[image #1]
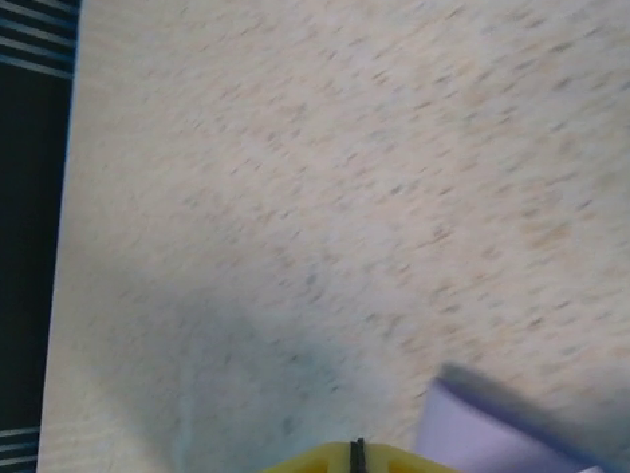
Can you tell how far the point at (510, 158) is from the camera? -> 16.9 cm, roughly.
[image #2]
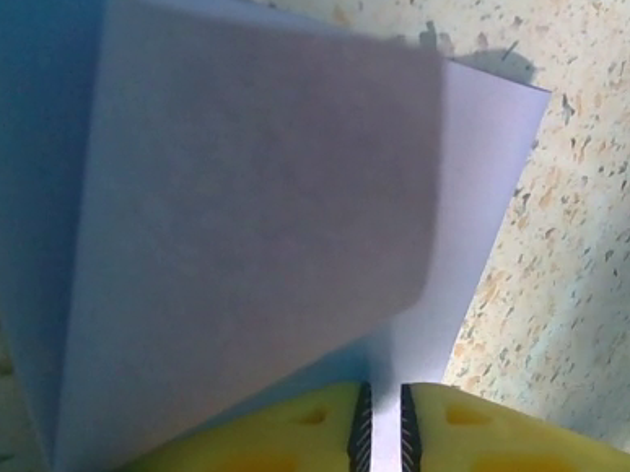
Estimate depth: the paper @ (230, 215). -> The depth is 6.4 cm.
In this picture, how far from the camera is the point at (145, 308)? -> 6.3 cm or so.
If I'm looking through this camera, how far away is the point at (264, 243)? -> Approximately 6.9 cm.
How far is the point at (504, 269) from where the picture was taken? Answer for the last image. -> I'd say 11.2 cm.
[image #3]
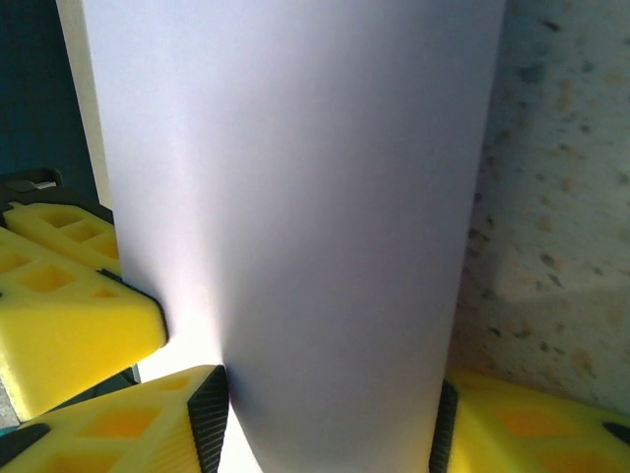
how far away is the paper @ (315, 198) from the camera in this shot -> The camera is 6.5 cm from the paper @ (315, 198).
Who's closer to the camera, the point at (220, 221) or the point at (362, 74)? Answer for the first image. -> It looks like the point at (362, 74) is nearer.
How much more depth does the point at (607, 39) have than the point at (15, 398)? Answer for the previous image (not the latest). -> The point at (607, 39) is 4.0 cm farther back.
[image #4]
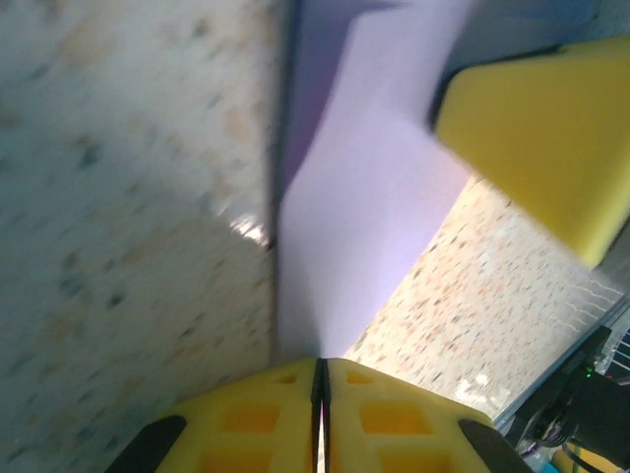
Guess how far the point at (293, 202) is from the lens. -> Looks like 6.8 cm.
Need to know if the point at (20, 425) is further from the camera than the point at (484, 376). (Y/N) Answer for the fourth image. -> N
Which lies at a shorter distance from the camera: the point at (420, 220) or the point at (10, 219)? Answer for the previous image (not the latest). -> The point at (420, 220) is in front.
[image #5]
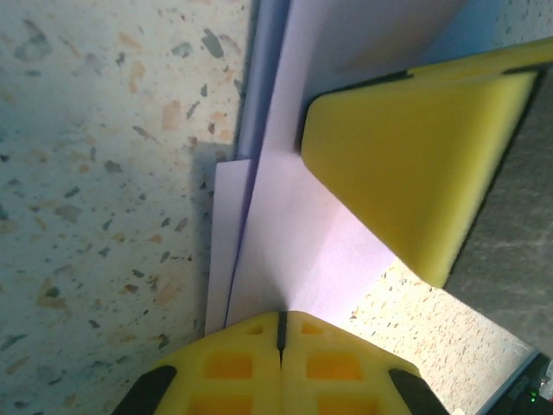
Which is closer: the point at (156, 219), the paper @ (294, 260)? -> Looks like the point at (156, 219).
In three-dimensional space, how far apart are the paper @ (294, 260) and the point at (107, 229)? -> roughly 4.7 cm
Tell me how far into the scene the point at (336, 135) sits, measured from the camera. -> It's roughly 6.6 cm from the lens.
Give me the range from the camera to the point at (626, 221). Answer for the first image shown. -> The camera is 13.9 cm from the point at (626, 221).
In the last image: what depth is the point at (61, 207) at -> It's about 5.4 cm away.
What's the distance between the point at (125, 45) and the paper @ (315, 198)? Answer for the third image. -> roughly 5.8 cm
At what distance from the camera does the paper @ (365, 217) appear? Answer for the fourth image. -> 8.4 cm or so.
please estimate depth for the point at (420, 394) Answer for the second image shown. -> About 8.4 cm from the camera.
